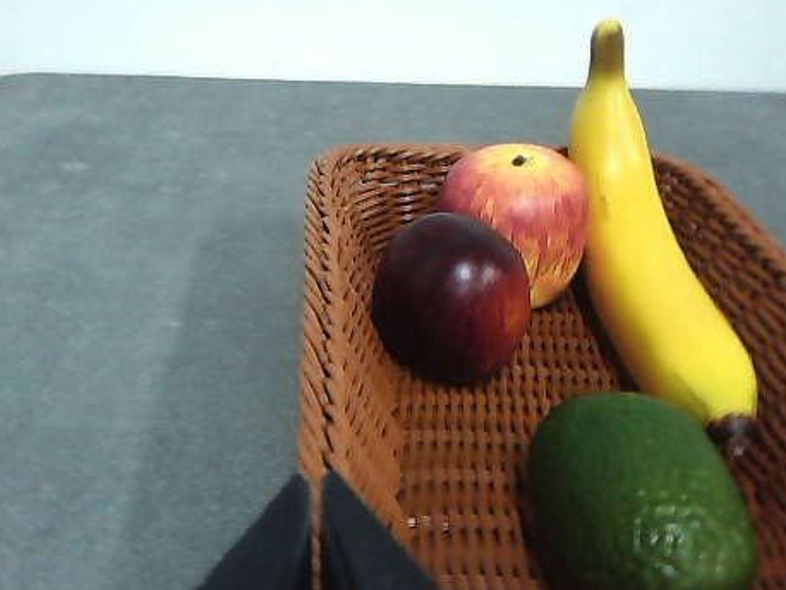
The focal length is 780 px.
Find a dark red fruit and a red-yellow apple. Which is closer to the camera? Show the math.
Dark red fruit: at (448, 294), depth ≈ 29.4 cm
Red-yellow apple: at (520, 206), depth ≈ 33.1 cm
Depths: 29.4 < 33.1
Closer: dark red fruit
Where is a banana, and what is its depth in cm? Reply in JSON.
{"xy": [647, 258], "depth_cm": 33.2}
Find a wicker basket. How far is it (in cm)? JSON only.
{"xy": [340, 359], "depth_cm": 25.1}
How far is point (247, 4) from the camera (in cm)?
66.4
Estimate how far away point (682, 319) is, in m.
0.300
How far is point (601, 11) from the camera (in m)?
0.672
